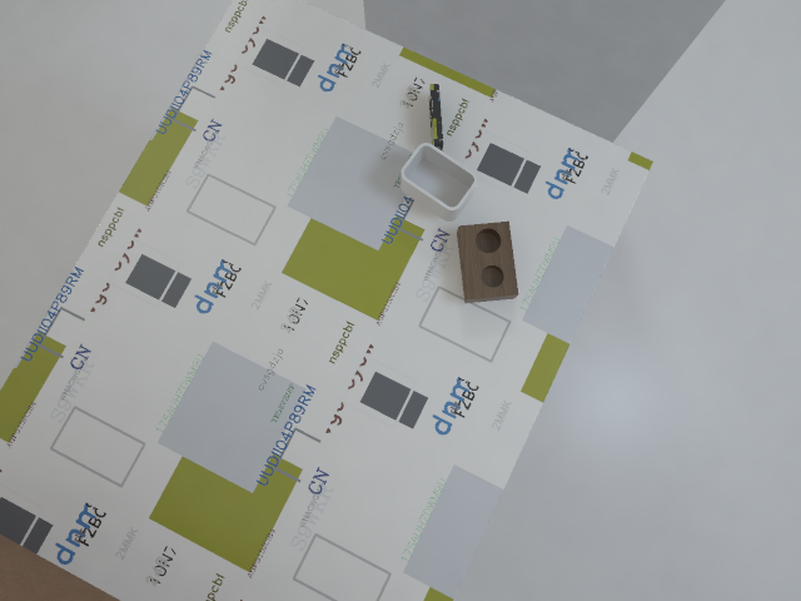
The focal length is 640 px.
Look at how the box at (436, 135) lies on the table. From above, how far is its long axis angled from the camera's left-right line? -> 87 degrees
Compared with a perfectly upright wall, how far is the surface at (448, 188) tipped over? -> 90 degrees
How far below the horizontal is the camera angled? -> 80 degrees
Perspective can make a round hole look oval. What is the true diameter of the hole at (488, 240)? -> 0.03 metres
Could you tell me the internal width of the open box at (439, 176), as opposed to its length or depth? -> 0.05 metres
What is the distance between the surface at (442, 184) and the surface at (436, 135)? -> 0.07 metres
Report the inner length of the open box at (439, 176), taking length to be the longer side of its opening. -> 0.08 metres
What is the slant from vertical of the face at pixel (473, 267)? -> 90 degrees
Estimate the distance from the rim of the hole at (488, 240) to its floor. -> 0.02 metres
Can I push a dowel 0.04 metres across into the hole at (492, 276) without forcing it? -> no
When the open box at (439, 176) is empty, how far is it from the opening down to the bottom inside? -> 0.05 metres
